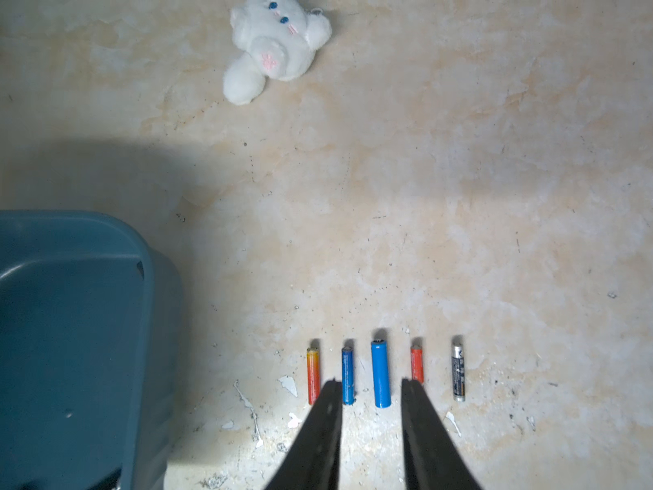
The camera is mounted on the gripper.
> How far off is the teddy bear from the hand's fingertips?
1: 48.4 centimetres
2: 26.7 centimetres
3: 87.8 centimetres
2
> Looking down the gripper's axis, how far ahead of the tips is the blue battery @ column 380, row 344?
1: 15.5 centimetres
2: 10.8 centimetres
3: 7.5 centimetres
2
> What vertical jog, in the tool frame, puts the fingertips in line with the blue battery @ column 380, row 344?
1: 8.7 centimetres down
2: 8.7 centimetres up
1
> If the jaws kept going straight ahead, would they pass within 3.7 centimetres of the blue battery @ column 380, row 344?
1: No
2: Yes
1
